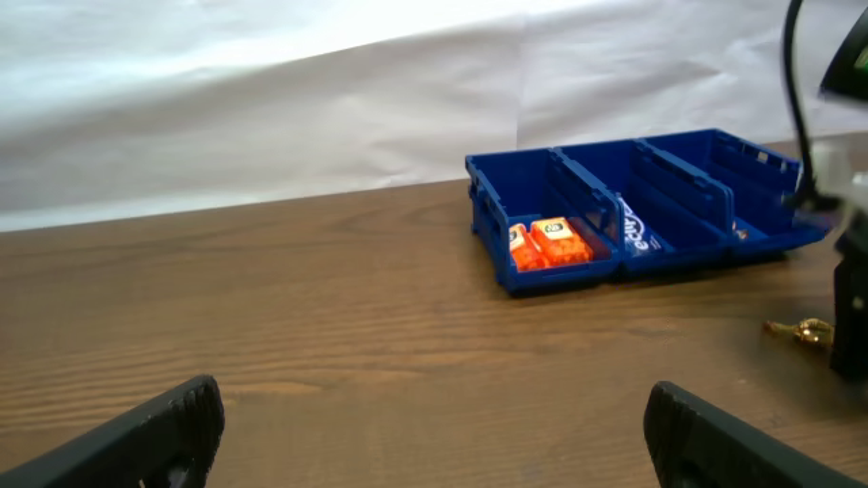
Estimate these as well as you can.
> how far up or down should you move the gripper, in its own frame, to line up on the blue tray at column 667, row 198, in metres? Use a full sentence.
The TCP, moving up or down in the tool frame to center on the blue tray at column 667, row 198, needs to go 0.083 m down.
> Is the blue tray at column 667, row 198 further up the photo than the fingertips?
Yes.
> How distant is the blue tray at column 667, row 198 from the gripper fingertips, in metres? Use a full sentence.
Right now, the blue tray is 0.436 m from the gripper tips.
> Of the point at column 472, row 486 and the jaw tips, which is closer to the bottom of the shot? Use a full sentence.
The point at column 472, row 486 is closer to the bottom edge than the jaw tips.
